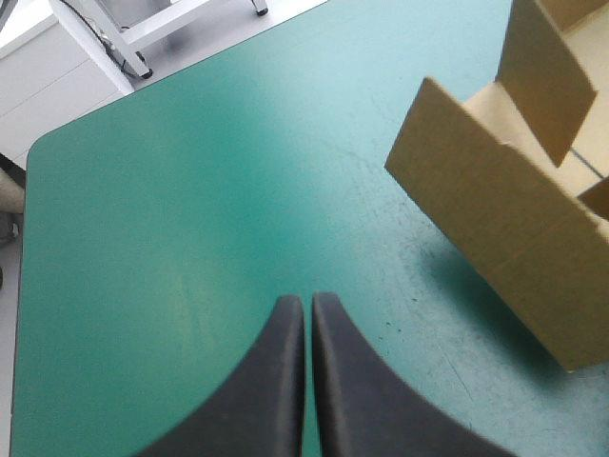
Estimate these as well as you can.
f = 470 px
How far from point (251, 299) is point (574, 220) (mm)? Tell me briefly.
Answer:
Estimated: 282 millimetres.
what is distance of point (251, 299) to the camera
Use mm. Tell me briefly.
Answer:
The camera is 445 millimetres from point (251, 299).
Along the viewing direction, how far away is point (226, 306) (mm)? Tell me briefly.
Answer:
Point (226, 306) sits about 450 millimetres away.
